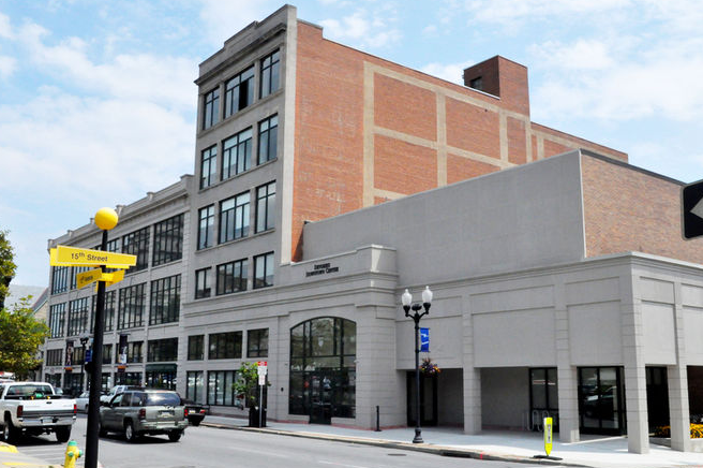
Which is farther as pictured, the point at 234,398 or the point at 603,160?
the point at 234,398

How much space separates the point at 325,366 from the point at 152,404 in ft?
40.6

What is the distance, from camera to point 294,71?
43742 millimetres

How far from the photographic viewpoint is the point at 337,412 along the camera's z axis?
118ft

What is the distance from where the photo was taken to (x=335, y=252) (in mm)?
40313

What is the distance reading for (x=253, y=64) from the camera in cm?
4799

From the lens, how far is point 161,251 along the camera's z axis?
57.7m

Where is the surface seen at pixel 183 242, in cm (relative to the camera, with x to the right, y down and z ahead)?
(-1275, 61, 5416)

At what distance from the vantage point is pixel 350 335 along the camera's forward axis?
118ft

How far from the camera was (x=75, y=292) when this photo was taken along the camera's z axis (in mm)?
74566

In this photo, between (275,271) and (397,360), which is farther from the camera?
(275,271)

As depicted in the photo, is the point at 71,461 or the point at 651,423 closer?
the point at 71,461

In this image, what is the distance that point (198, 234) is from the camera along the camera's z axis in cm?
5266

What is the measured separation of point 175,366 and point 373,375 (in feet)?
76.7

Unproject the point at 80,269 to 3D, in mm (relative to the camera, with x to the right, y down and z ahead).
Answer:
(-27923, 3702, 73502)

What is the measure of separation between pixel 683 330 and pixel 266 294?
77.4 feet

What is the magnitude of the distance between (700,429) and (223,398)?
96.3 ft

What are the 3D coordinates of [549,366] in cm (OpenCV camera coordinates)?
(828, 554, 2985)

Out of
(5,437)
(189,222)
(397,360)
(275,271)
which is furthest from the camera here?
(189,222)

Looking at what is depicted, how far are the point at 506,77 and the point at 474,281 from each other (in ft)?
92.1

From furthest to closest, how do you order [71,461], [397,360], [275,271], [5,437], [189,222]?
[189,222] → [275,271] → [397,360] → [5,437] → [71,461]

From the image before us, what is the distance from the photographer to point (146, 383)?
56.8 meters

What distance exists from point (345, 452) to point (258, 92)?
29.1 m
